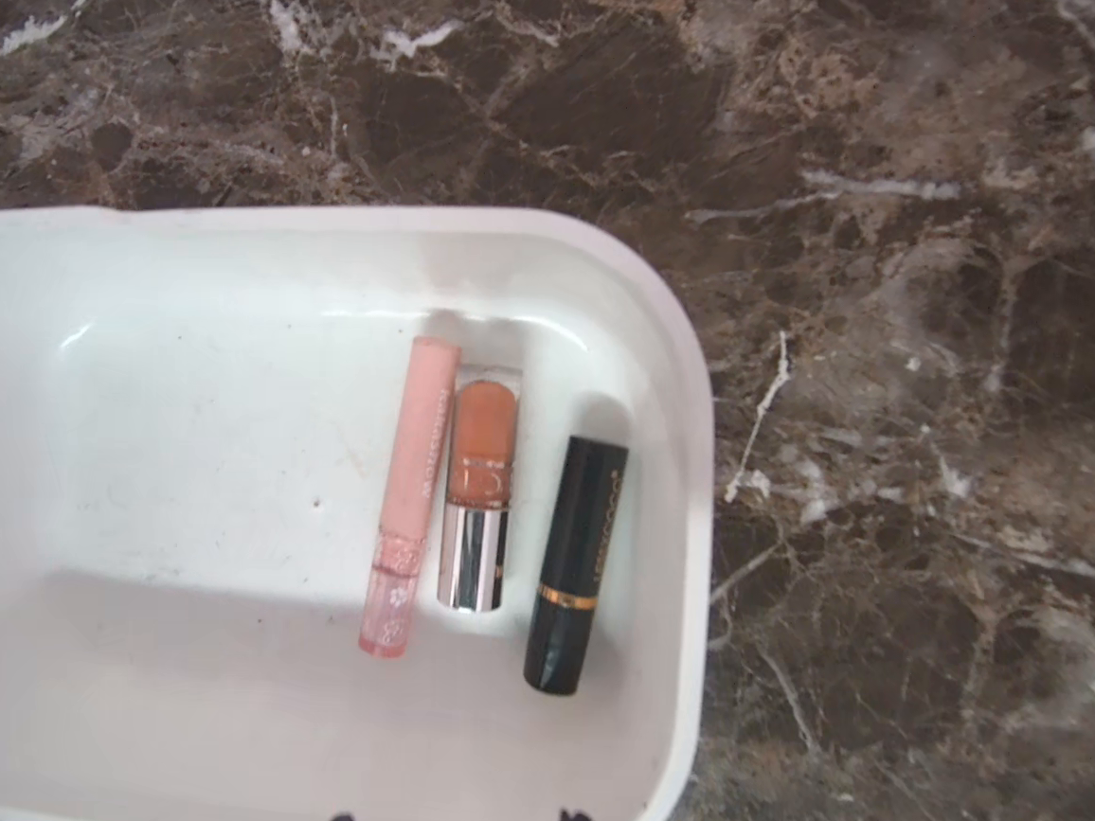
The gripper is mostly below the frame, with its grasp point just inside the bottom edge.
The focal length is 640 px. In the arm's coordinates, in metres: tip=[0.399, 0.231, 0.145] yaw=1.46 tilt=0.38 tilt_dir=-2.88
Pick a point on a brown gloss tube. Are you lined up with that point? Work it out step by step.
Brown gloss tube: at (476, 503)
Where the gripper would land: (509, 558)
Offset right in the image ≈ -0.011 m
Offset up in the image ≈ 0.017 m
Image right, in the arm's axes = (cos(yaw), sin(yaw)) = (cos(1.46), sin(1.46)) = (0.111, 0.994)
Image up, in the arm's axes = (-sin(yaw), cos(yaw)) = (-0.994, 0.111)
Move = offset right * image right + offset up * image up = -0.011 * (0.111, 0.994) + 0.017 * (-0.994, 0.111) = (-0.018, -0.009) m
New position = tip + move = (0.399, 0.231) + (-0.018, -0.009) = (0.381, 0.222) m
Distance to move = sqrt((-0.018)^2 + (-0.009)^2) = 0.02012 m
Lined up (within 0.02 m)? 0.02012 >= 0.02, so no
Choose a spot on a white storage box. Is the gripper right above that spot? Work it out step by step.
White storage box: at (123, 392)
Where the gripper would land: (509, 558)
Offset right in the image ≈ -0.149 m
Offset up in the image ≈ 0.047 m
Image right, in the arm's axes = (cos(yaw), sin(yaw)) = (cos(1.46), sin(1.46)) = (0.111, 0.994)
Image up, in the arm's axes = (-sin(yaw), cos(yaw)) = (-0.994, 0.111)
Move = offset right * image right + offset up * image up = -0.149 * (0.111, 0.994) + 0.047 * (-0.994, 0.111) = (-0.063, -0.143) m
New position = tip + move = (0.399, 0.231) + (-0.063, -0.143) = (0.336, 0.088) m
Distance to move = sqrt((-0.063)^2 + (-0.143)^2) = 0.156 m
Lined up (within 0.02 m)? 0.156 >= 0.02, so no
